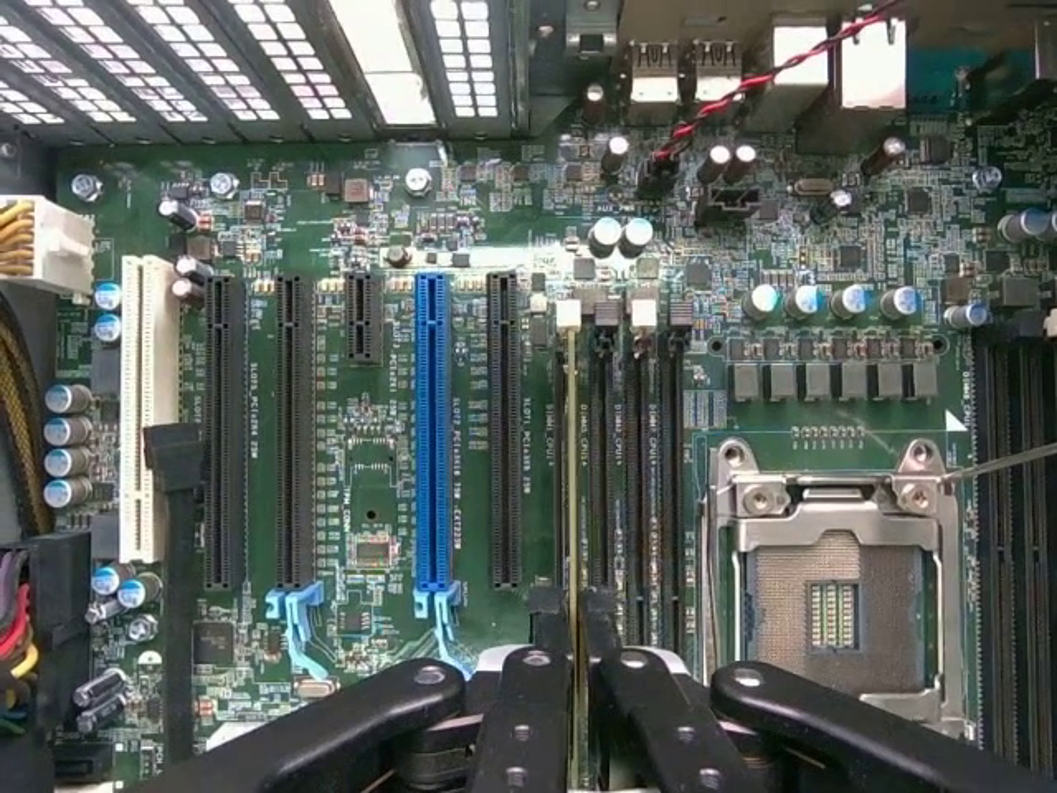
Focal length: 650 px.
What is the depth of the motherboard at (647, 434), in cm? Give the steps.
Real size ≈ 27.0 cm
Endpoints: (70, 465), (974, 418)
Size in pixels = √((974 - 70)² + (465 - 418)²) = 905 px
Distance = focal length · real size / size in pixels = 650 · 27.0 / 905 = 19.4 cm
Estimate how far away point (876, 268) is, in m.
0.195
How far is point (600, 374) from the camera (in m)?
0.191
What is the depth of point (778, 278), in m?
0.195
